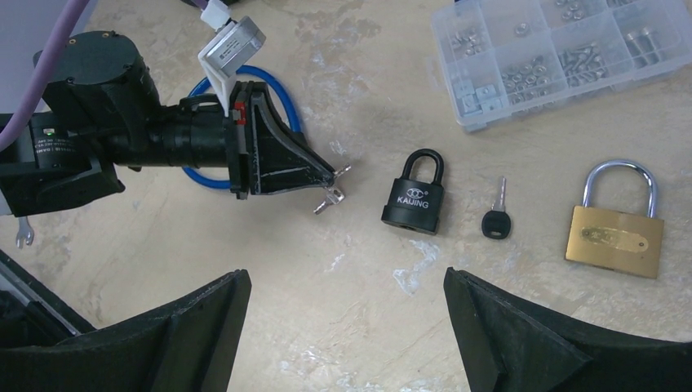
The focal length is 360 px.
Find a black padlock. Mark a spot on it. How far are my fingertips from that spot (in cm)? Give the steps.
Where the fingertips would meet: at (346, 287), depth ~ 14.6 cm
Black padlock: at (414, 206), depth ~ 35.5 cm
Ahead = object depth - fingertip depth = 35.5 - 14.6 = 20.9 cm
Right of the fingertips ~ 6.4 cm
Down from the fingertips ~ -3.0 cm
Distance = sqrt(ahead**2 + right**2 + down**2) = sqrt(20.9**2 + 6.4**2 + (-3.0)**2) = 22.1 cm
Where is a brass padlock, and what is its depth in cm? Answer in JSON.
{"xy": [616, 238], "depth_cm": 30.0}
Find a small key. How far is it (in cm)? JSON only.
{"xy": [496, 226], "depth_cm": 34.5}
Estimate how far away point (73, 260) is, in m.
0.546
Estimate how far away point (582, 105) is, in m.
0.347
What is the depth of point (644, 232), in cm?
29.5
